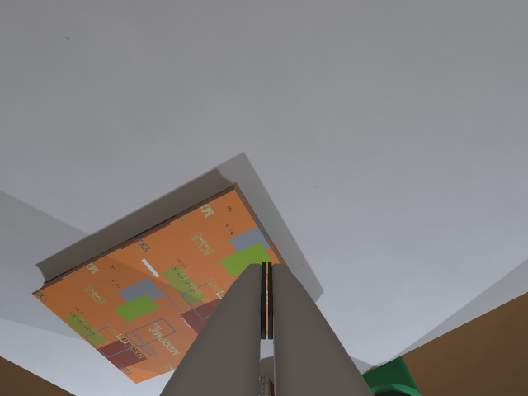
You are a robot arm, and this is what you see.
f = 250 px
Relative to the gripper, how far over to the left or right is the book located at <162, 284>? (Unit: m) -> 0.101 metres to the left
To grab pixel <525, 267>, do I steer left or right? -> right
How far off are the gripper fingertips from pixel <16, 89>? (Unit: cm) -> 23.8 centimetres
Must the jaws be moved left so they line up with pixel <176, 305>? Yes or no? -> yes
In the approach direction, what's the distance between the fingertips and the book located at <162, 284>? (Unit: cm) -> 10.9 centimetres
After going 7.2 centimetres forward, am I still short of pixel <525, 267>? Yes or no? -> yes
